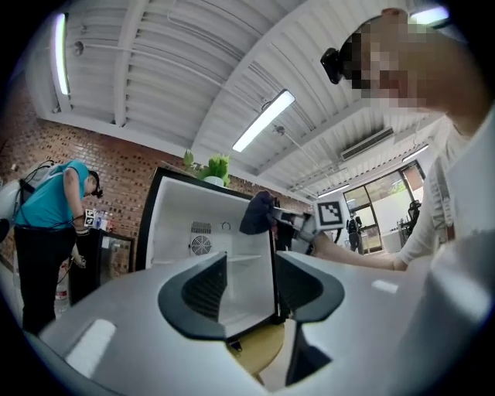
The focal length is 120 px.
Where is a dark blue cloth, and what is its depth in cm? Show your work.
Position in the image: (258, 220)
Edges: (254, 196), (258, 233)
Span in the image = √((258 - 254)² + (233 - 196)²) = 37 px
True span ≈ 9.9 cm
Depth = focal length × true span / span in the image = 120 × 9.9 / 37 = 32.1 cm
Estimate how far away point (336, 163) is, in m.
2.75
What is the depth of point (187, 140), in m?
2.08
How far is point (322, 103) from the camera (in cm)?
148.9
